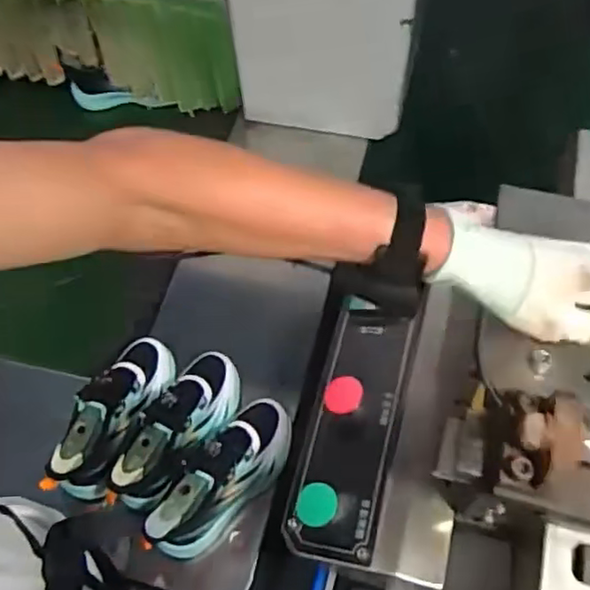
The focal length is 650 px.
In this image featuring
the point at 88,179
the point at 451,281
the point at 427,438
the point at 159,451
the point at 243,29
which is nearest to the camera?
the point at 88,179

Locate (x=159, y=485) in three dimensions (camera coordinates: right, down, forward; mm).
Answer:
(-167, 235, 792)

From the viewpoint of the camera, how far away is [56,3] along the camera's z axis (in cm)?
106.2

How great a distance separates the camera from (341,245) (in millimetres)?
443

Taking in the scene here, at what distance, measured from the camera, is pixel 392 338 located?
2.287 feet

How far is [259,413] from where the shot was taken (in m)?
0.84

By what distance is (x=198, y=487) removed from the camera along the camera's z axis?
743 mm

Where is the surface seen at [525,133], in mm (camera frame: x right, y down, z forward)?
(369, -258, 1041)

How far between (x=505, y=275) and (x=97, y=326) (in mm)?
1034

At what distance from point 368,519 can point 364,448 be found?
67mm

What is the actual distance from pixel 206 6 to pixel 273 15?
142mm

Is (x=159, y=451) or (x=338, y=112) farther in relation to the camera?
(x=338, y=112)

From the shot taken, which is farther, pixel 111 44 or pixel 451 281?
pixel 111 44

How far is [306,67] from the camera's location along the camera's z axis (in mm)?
1016

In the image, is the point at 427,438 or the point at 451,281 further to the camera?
the point at 427,438

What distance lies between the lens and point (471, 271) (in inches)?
17.45

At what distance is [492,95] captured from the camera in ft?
3.42

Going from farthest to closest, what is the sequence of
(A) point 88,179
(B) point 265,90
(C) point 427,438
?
(B) point 265,90 → (C) point 427,438 → (A) point 88,179

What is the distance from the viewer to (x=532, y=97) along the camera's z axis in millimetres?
1015

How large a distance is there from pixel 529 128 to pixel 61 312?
3.062ft

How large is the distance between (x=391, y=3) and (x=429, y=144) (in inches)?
10.72

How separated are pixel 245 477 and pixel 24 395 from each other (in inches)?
13.08

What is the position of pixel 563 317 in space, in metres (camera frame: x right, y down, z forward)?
(0.186, 0.016, 0.448)
